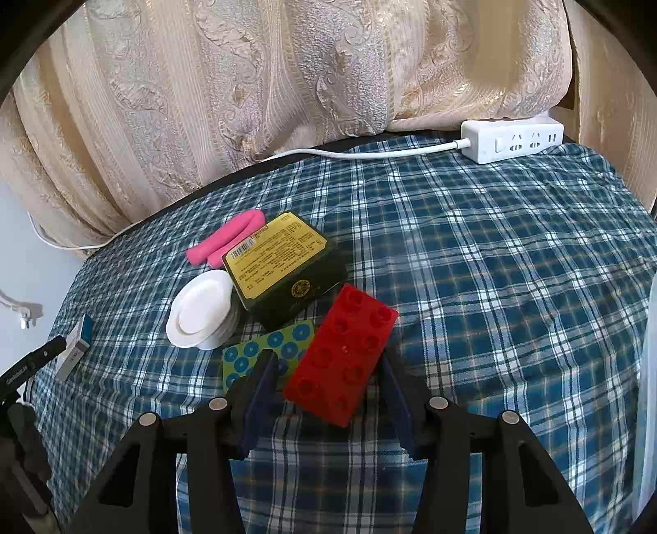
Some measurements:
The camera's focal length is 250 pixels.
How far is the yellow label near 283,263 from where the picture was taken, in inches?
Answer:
Depth: 5.8 inches.
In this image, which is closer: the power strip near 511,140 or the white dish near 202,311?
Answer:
I'd say the white dish.
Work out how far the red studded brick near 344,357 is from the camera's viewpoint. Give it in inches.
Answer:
I'd say 4.2 inches.
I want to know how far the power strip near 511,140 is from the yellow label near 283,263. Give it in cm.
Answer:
Estimated: 27.9 centimetres.
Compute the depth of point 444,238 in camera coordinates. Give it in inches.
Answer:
Roughly 6.5 inches.
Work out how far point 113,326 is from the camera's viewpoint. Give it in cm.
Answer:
22.5 centimetres from the camera.
